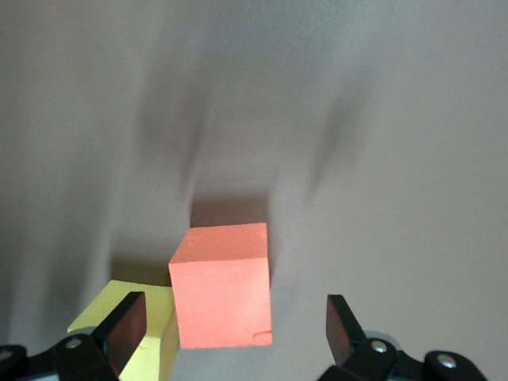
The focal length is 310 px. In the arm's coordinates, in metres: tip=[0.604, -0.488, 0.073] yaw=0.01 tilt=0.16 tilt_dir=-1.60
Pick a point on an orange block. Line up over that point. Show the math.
Orange block: pixel (221, 295)
Going straight down, the gripper lands at: (239, 293)
Error right in the picture ~ -0.010 m
Error up in the picture ~ -0.001 m
Picture right, in the arm's axes = (cos(yaw), sin(yaw)) = (cos(0.01), sin(0.01)) = (1.000, 0.010)
Picture up, in the arm's axes = (-sin(yaw), cos(yaw)) = (-0.010, 1.000)
Move = error right * picture right + error up * picture up = -0.010 * (1.000, 0.010) + (-0.001) * (-0.010, 1.000) = (-0.010, -0.001) m
New position = tip + move = (0.604, -0.488) + (-0.010, -0.001) = (0.594, -0.489) m
Distance to move = sqrt((-0.010)**2 + (-0.001)**2) = 0.010 m
Already lined up (within 0.02 m)? 0.010 < 0.02, so yes
